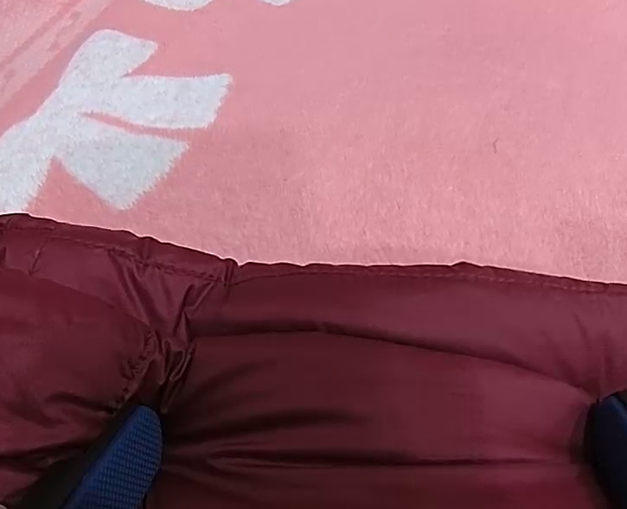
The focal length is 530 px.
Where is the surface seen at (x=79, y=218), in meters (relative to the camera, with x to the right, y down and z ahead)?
(-0.078, -0.012, 0.166)

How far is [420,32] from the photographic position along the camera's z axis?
0.242 metres

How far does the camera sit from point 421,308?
11.6 cm

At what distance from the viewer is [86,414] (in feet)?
0.354

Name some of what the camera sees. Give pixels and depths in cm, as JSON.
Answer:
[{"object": "maroon puffer jacket", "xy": [418, 378], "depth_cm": 10.6}, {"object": "pink blanket", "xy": [460, 76], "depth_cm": 22.0}]

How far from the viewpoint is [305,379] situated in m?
0.109

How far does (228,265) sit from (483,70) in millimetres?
159

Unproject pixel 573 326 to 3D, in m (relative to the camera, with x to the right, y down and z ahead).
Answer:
(0.060, 0.017, 0.113)

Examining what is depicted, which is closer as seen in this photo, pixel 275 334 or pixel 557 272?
pixel 275 334

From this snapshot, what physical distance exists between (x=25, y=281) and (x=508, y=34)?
24.1cm

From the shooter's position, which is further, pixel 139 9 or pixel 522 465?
pixel 139 9

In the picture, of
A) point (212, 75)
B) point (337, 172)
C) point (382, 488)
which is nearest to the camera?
point (382, 488)

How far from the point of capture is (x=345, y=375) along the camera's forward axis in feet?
0.355

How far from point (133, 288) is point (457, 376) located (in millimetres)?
79

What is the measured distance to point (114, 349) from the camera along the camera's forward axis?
0.115 metres

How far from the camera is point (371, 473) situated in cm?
9.8

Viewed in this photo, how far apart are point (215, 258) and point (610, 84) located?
0.207 m

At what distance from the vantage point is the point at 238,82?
8.42 inches
